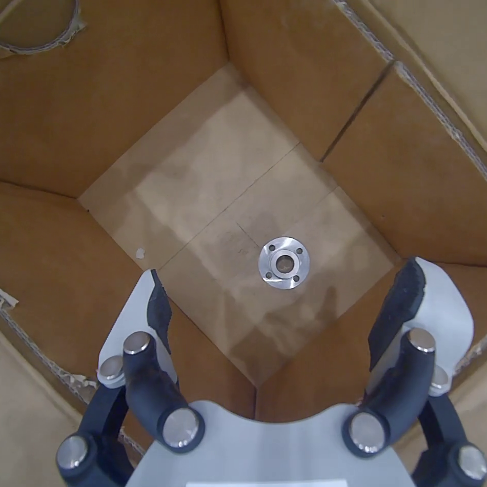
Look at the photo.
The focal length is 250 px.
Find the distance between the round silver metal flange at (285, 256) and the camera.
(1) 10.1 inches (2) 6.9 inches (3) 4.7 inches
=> 1
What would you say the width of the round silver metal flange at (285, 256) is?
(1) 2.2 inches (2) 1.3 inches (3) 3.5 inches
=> 1
